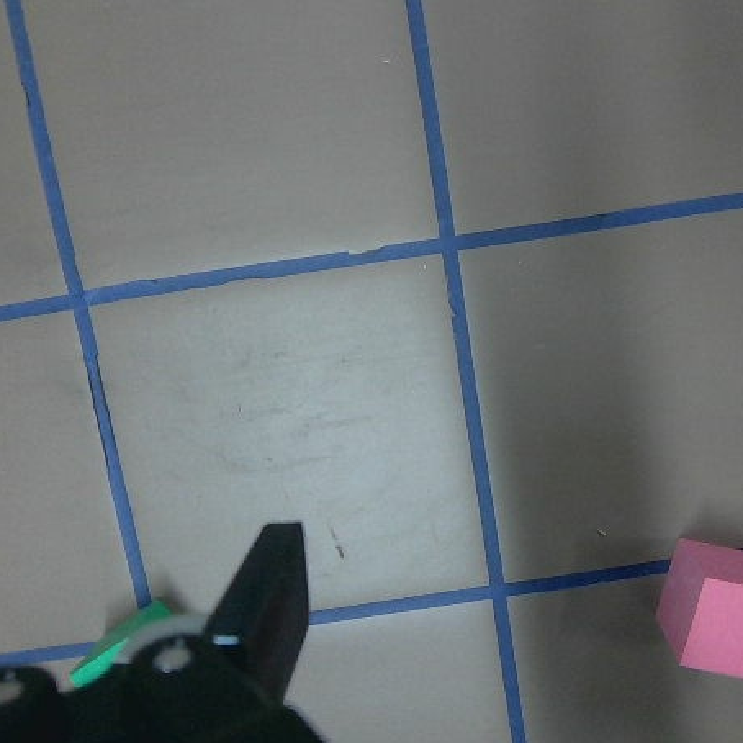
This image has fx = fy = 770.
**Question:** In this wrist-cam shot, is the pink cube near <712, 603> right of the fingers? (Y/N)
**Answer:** Y

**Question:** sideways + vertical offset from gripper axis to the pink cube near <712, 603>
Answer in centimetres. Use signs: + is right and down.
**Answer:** 12.3, 17.4

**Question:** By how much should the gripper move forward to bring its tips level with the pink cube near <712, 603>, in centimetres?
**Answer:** 27.8

